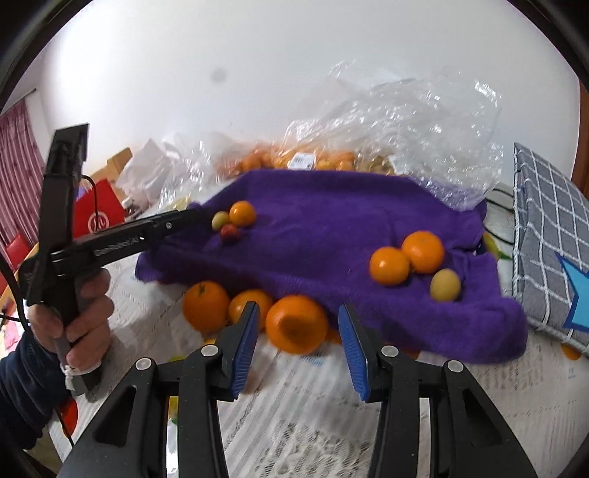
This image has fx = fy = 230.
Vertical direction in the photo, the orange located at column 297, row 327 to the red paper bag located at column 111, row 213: up.
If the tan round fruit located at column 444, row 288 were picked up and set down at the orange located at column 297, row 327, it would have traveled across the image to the left.
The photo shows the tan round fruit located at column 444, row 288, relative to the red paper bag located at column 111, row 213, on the right.
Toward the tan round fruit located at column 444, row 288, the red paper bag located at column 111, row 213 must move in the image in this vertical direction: down.
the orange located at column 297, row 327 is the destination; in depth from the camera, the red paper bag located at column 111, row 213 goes closer
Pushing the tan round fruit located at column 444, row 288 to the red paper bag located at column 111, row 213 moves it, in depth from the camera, farther
